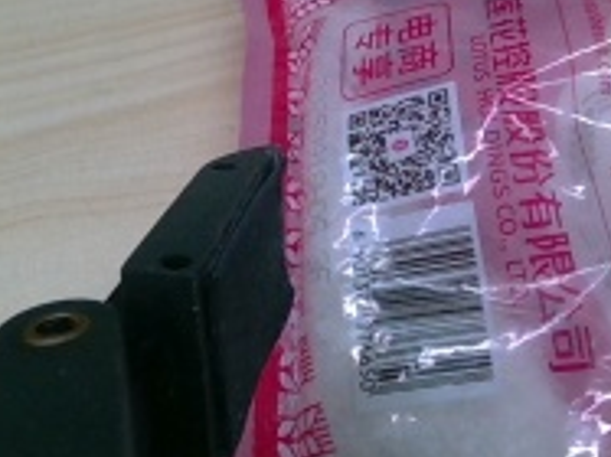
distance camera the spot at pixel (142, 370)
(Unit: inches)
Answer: 3.1 in
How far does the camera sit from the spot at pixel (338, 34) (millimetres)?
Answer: 159 mm
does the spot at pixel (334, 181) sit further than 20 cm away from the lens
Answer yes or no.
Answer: no
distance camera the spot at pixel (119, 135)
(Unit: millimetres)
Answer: 179 mm
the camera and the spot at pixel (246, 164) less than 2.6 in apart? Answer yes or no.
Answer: no
